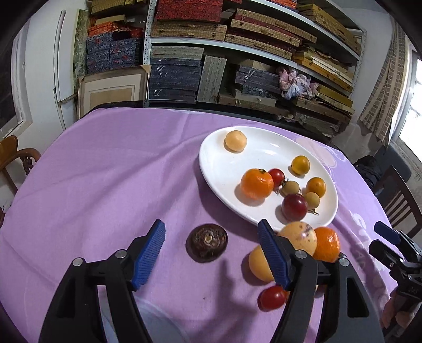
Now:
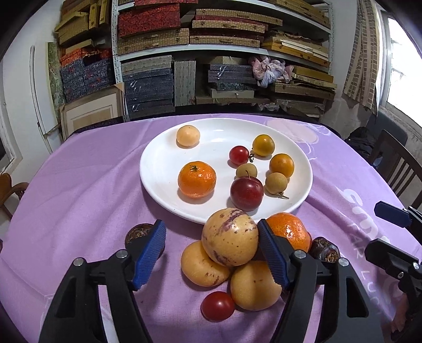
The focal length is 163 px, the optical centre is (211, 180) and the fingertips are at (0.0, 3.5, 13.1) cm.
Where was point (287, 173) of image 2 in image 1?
[320, 194]
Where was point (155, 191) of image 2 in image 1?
[220, 191]
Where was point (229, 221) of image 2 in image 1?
[305, 231]
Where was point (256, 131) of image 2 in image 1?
[292, 149]
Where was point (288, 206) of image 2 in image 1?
[323, 223]
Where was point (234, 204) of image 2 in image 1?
[283, 214]
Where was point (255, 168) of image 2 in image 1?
[298, 186]
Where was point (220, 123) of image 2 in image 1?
[264, 135]
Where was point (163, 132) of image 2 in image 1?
[215, 133]
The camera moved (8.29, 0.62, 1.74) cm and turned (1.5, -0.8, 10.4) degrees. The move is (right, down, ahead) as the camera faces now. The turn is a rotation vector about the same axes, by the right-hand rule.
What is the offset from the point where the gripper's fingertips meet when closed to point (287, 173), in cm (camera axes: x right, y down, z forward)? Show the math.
Same point in image 1: (320, 194)
Lens distortion: too large to triangulate
Depth ≈ 20.6 cm
Right of the camera ≈ 10.5 cm
Down from the camera ≈ -0.9 cm
Offset = (right, down, depth) - fingertips = (10.5, -0.9, 20.6) - (0.0, 3.5, 13.1) = (10.5, -4.4, 7.5) cm
Is that point where the fingertips would close? no
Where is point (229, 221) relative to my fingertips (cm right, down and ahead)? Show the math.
Same point in image 1: (305, 231)
Lens distortion: too large to triangulate
Depth ≈ 10.8 cm
Right of the camera = (x - centre x) · depth / focal length = (229 - 211) · 10.8 / 163 = 1.2 cm
Down from the camera = (y - centre y) · depth / focal length = (221 - 180) · 10.8 / 163 = 2.7 cm
Offset = (right, down, depth) - fingertips = (1.2, 2.7, 10.8) - (0.0, 3.5, 13.1) = (1.2, -0.8, -2.3) cm
Is that point where the fingertips would close? maybe
